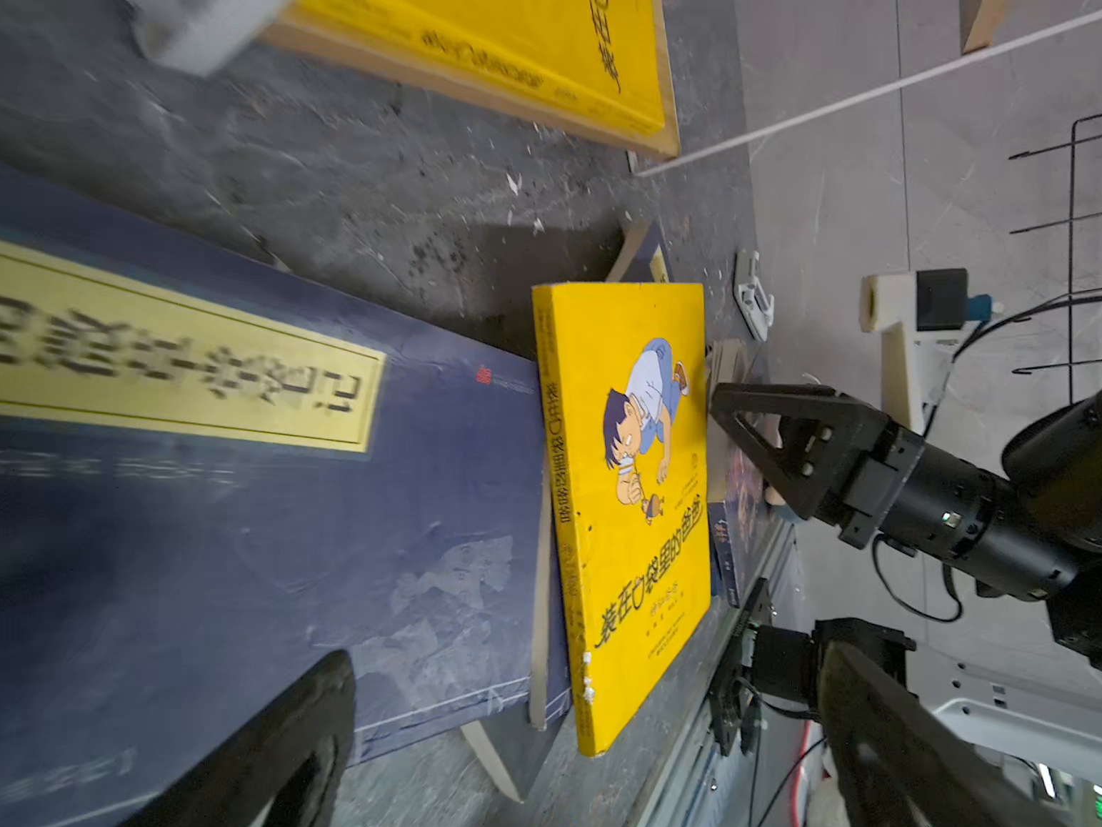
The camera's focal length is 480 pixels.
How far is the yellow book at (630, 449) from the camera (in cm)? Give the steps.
Actual span: about 20.9 cm
Edges: (617, 283), (650, 689)
Span in pixels = sqrt((650 - 617)^2 + (689 - 283)^2) = 407 px
Distance from the camera = focal length * actual span / span in pixels = 480 * 20.9 / 407 = 24.6 cm
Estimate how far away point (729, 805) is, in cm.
46.6
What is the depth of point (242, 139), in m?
0.146
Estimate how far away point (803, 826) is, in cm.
69.1
